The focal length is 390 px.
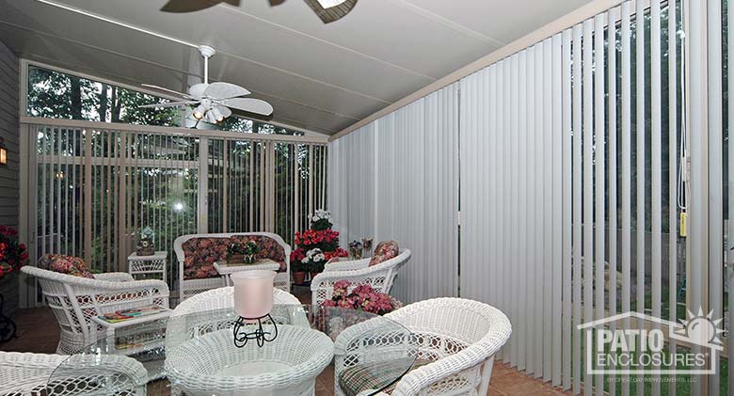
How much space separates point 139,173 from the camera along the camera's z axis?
555 centimetres

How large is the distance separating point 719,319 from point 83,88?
6.91 meters

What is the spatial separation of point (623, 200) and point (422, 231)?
2.07 meters

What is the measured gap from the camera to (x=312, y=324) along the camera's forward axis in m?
2.01

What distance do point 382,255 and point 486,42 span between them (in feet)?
6.59

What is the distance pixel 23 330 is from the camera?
4.04m

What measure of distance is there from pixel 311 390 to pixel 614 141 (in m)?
2.07

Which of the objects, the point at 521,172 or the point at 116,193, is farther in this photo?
the point at 116,193

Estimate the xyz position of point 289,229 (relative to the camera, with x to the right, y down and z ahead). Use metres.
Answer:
(-1.27, 0.51, 6.44)

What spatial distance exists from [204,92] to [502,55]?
2.47 meters

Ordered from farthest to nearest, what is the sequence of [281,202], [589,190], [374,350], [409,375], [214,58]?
[281,202] → [214,58] → [589,190] → [374,350] → [409,375]

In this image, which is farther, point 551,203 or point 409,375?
point 551,203

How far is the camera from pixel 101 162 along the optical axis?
17.5 feet

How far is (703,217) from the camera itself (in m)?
1.85

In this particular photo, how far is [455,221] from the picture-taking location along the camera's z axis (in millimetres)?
3527

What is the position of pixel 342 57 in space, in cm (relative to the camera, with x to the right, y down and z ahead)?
(-23, -127, 356)

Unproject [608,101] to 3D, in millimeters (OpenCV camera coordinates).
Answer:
(1403, -563, 2285)

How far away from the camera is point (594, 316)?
7.77 feet

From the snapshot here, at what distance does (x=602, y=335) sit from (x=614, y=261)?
1.48ft

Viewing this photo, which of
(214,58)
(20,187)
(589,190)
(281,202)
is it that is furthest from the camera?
(281,202)

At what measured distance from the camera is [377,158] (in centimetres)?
503

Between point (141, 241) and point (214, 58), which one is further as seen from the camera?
point (141, 241)

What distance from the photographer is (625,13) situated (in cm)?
217
